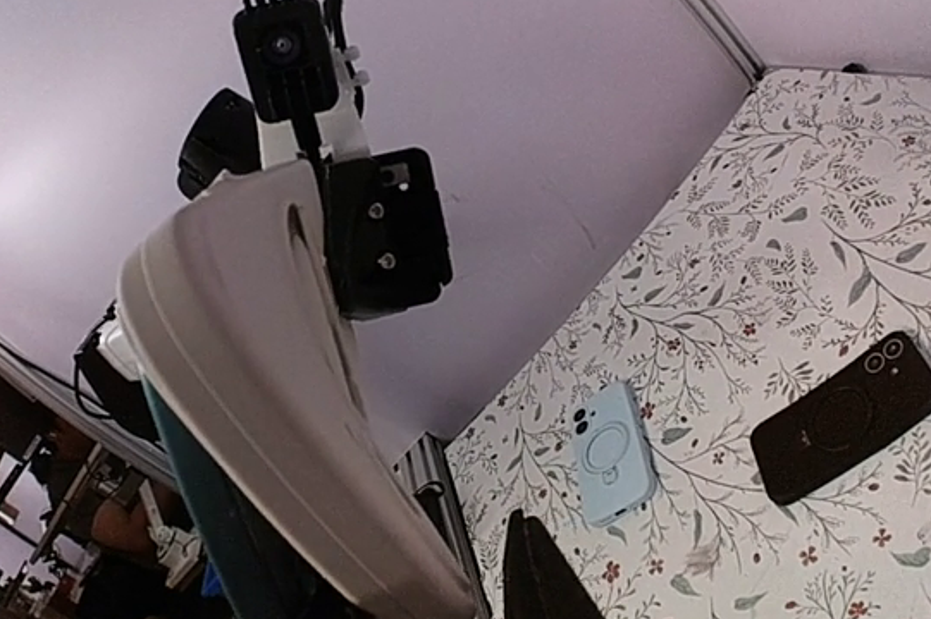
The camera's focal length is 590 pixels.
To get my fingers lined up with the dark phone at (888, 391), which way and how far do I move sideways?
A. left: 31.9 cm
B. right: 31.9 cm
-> B
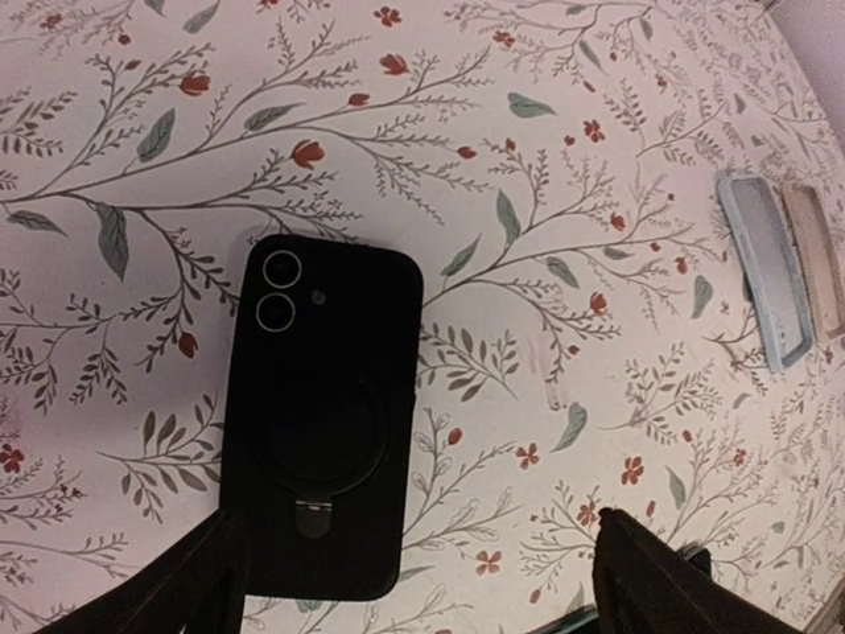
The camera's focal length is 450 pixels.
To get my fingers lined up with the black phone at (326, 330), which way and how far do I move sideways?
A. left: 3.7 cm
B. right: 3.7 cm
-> A
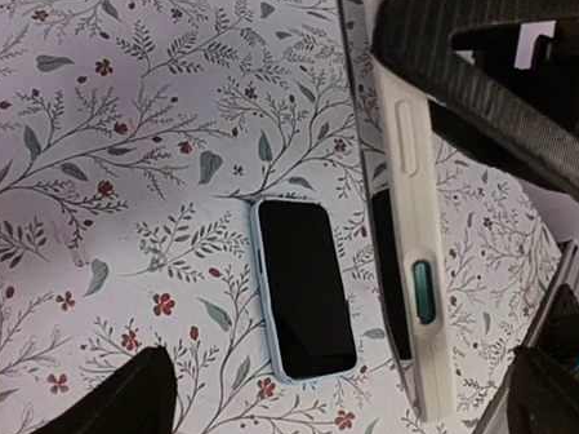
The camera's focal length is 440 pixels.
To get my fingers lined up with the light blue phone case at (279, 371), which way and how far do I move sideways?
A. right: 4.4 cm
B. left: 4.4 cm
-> B
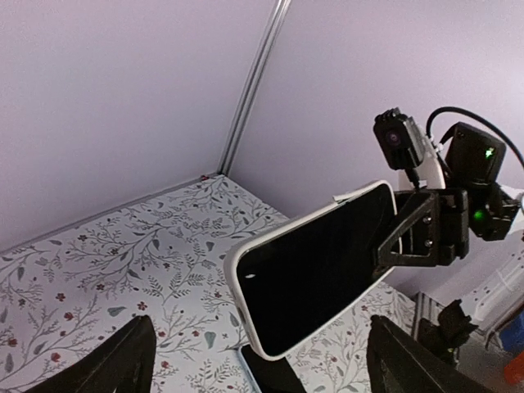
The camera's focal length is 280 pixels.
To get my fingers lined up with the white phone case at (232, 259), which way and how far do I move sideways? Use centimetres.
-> Left: 1.4 cm.
